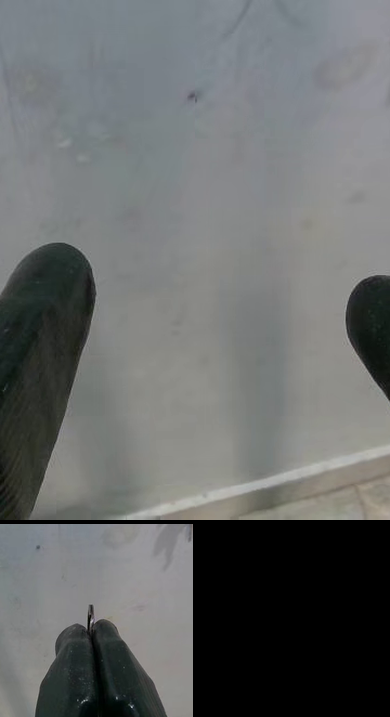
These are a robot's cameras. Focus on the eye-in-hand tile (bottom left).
Q1. Quick one: depth of the surface at (149, 528)? I need it in centimetres. Return JSON.
A1. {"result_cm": 42.8}

Q2. Where along the depth axis is the surface at (191, 548), counting from the camera? I need it in centimetres. Return JSON.
A2. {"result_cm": 43.9}

Q3. Please report the distance between the lens and the surface at (41, 551). I need it in centimetres. Return JSON.
A3. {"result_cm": 47.3}

Q4. Looking at this photo, what's the depth of the surface at (75, 656)? I need it in centimetres. Return JSON.
A4. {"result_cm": 6.7}

